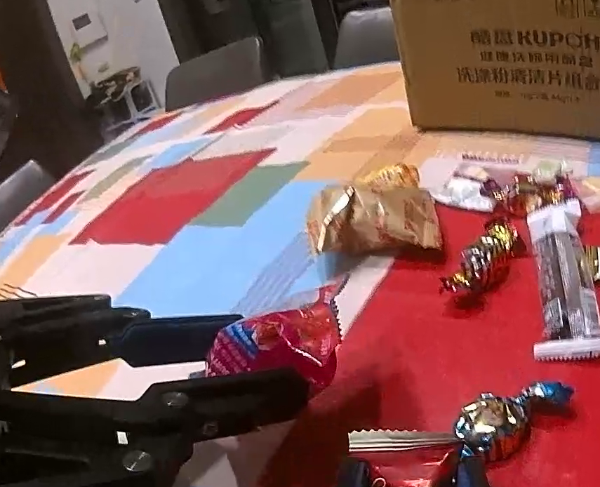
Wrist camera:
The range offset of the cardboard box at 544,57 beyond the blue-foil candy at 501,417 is 0.154 m.
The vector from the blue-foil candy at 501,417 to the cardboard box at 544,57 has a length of 0.287 m.
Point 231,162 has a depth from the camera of 0.495 m.
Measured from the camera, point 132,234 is 0.431 m away.
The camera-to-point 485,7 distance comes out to 0.285 m.
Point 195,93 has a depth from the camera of 1.064 m.
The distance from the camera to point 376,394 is 0.171 m.
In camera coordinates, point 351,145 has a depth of 0.414 m.
